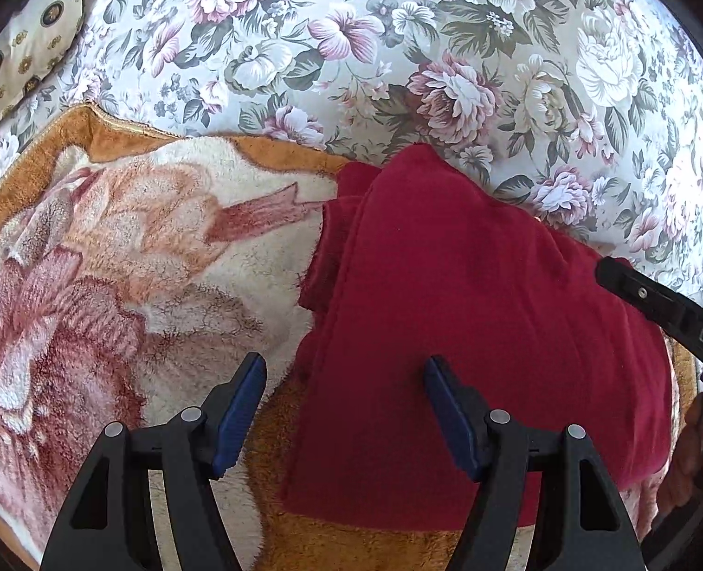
Operator: At what distance from the camera does the folded dark red garment seen at (478, 340) appear?
A. 26.8 cm
B. 53.4 cm
C. 13.4 cm
D. 6.7 cm
Robot: C
Operator: Measure how much further back the surface at (438, 182) is relative to the surface at (138, 296).
A. 3.3 cm
B. 1.9 cm
C. 1.1 cm
D. 5.8 cm
Robot: A
Operator: Find the depth of the surface at (448, 359).
A. 24.2 cm
B. 6.4 cm
C. 3.3 cm
D. 12.5 cm
Robot: D
Operator: distance camera the surface at (146, 306)
A. 13.6 cm
B. 8.5 cm
Robot: A
Operator: Depth reading at the surface at (458, 298)?
A. 6.4 cm
B. 20.8 cm
C. 14.0 cm
D. 9.5 cm
Robot: C
Operator: quick check: the surface at (509, 277) or the surface at (357, 342) closer to cam?
A. the surface at (357, 342)
B. the surface at (509, 277)
Robot: A
Operator: If you measured straight from the surface at (509, 277) to the folded dark red garment seen at (478, 340) with a ruler, what would you get?
A. 10.6 cm
B. 5.5 cm
C. 1.4 cm
D. 2.8 cm
Robot: B
